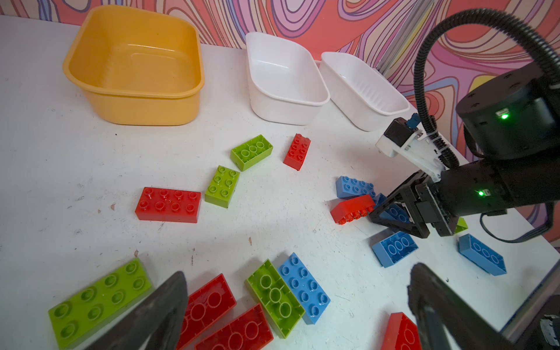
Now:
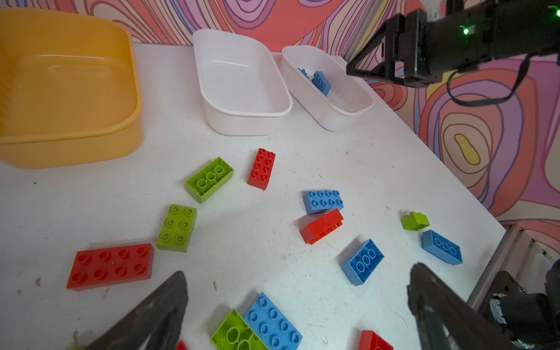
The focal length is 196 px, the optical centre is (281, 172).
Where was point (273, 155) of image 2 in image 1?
[308, 141]
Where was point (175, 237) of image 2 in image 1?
[221, 191]
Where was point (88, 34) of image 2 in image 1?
[164, 30]
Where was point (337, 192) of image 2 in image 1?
[370, 185]
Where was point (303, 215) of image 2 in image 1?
[334, 198]
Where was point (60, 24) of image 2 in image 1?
[146, 20]
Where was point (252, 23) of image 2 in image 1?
[295, 32]
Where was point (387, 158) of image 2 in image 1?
hidden
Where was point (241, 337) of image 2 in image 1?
[273, 285]
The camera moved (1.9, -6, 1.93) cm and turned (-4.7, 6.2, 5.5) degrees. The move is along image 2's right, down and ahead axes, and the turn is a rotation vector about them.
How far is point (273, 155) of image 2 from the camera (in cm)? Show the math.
In image 1: (308, 141)
Lens distortion: small
Corrected for the turn = (308, 141) rotated by (4.7, -6.2, -5.5) degrees = (283, 123)
Shift in y = 123 − 155 = -32 px
Pixels from centre = 123 − 172 = -49 px
Depth = (focal length × move down − pixels from centre × move ahead) / shift = (196 × (-6) − (-49) × 1.93) / (-32) = (-1176 − (-94.57)) / (-32) = -1081.43 / (-32) = 33.8 cm
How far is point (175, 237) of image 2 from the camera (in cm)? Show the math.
In image 1: (221, 191)
Lens distortion: small
Corrected for the turn = (221, 191) rotated by (4.7, -6.2, -5.5) degrees = (199, 182)
Shift in y = 182 − 237 = -55 px
Pixels from centre = 182 − 172 = 10 px
Depth = (focal length × move down − pixels from centre × move ahead) / shift = (196 × (-6) − 10 × 1.93) / (-55) = (-1176 − 19.3) / (-55) = -1195.3 / (-55) = 21.7 cm
